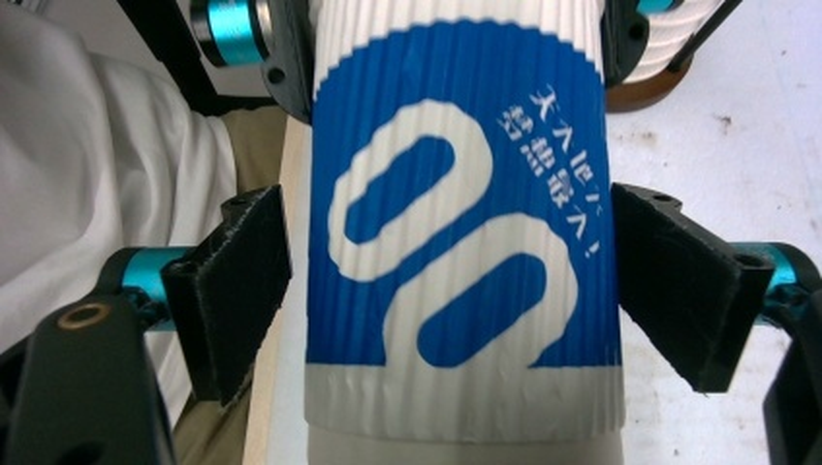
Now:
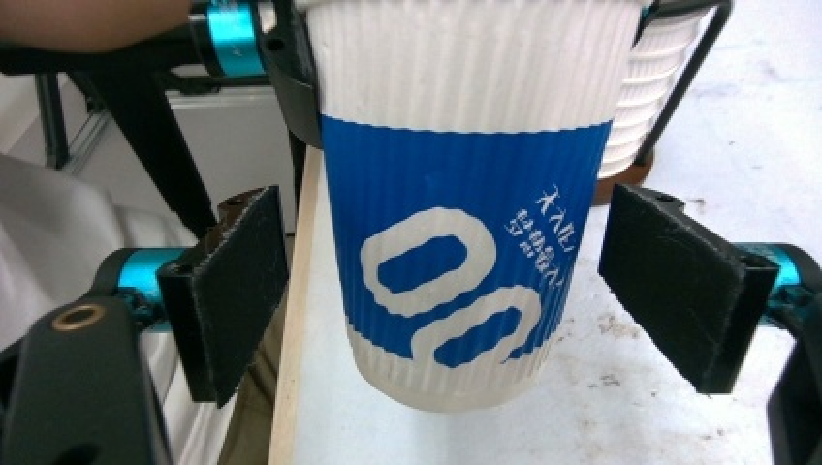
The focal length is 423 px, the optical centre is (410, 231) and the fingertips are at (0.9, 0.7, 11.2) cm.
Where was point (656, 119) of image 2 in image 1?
[706, 19]
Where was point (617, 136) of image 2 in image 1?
[657, 36]
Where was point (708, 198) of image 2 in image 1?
[736, 117]
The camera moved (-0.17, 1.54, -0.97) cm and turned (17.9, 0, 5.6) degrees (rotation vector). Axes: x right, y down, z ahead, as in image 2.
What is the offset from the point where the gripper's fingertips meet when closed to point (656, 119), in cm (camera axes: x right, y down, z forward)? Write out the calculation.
Same point in image 1: (706, 19)
Lens distortion: small
With the camera's turn undone = (706, 19) rotated by (-17.9, 0, -5.6) degrees = (661, 142)
Shift in y = 142 - 119 = 23 px
Pixels from centre = 142 - 231 = -89 px
Depth = (focal length * move down - pixels from centre * move ahead) / shift = (423 * 1.54 - (-89) * (-0.97)) / 23 = (651.42 - 86.33) / 23 = 565.09 / 23 = 24.6 cm
Right of the camera = (x - centre x) * depth / focal length = (656 - 410) * 24.6 / 423 = 14.3 cm
Down from the camera = (y - centre y) * depth / focal length = (119 - 231) * 24.6 / 423 = -6.5 cm
From the fingertips = (right, down, depth) - fingertips = (14.3, -6.5, 24.6) - (0.9, 0.7, 11.2) = (13.4, -7.2, 13.4) cm
Between the fingers? no
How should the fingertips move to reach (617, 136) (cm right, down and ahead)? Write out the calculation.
Same point in image 1: (657, 36)
Lens distortion: small
With the camera's turn undone = (657, 36) rotated by (-17.9, 0, -5.6) degrees = (622, 160)
Shift in y = 160 - 136 = 24 px
Pixels from centre = 160 - 231 = -71 px
Depth = (focal length * move down - pixels from centre * move ahead) / shift = (423 * 1.54 - (-71) * (-0.97)) / 24 = (651.42 - 68.87) / 24 = 582.55 / 24 = 24.3 cm
Right of the camera = (x - centre x) * depth / focal length = (617 - 410) * 24.3 / 423 = 11.9 cm
Down from the camera = (y - centre y) * depth / focal length = (136 - 231) * 24.3 / 423 = -5.5 cm
From the fingertips = (right, down, depth) - fingertips = (11.9, -5.5, 24.3) - (0.9, 0.7, 11.2) = (11.0, -6.2, 13.1) cm
Between the fingers? no
